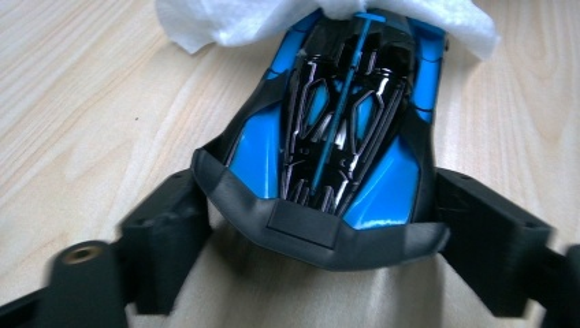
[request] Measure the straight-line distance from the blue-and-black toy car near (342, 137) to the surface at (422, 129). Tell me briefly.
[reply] approx 23 millimetres
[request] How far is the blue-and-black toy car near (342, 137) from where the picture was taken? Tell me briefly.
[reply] Close to 79 millimetres.
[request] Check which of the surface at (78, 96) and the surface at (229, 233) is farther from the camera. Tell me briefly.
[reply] The surface at (78, 96) is the more distant one.
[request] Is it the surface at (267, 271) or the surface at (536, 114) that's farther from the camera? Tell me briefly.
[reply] The surface at (536, 114) is further.
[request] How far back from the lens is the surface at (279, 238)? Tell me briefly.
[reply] 63 millimetres or so.
